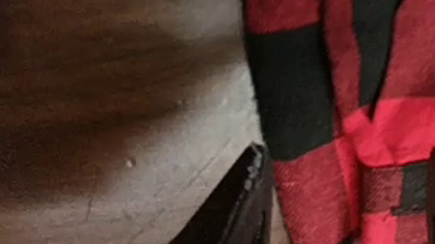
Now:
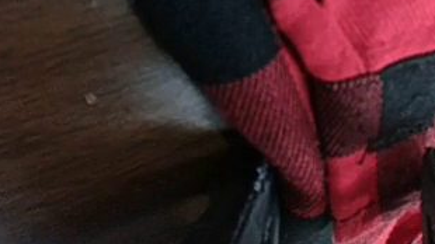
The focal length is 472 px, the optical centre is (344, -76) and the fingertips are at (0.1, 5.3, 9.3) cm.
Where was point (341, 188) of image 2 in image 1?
[371, 233]
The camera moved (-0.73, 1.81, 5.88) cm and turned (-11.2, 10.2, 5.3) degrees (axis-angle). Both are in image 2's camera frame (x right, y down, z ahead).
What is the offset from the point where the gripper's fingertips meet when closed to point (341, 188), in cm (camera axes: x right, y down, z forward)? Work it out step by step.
Match in image 1: (371, 233)
Lens distortion: too large to triangulate
Depth ≈ 9.1 cm
Right of the camera ≈ -0.1 cm
Down from the camera ≈ 5.7 cm
From the fingertips = (right, down, depth) - fingertips = (-0.1, 5.7, 9.1) - (0.1, 5.3, 9.3) = (-0.2, 0.4, -0.2) cm
Between the fingers? yes
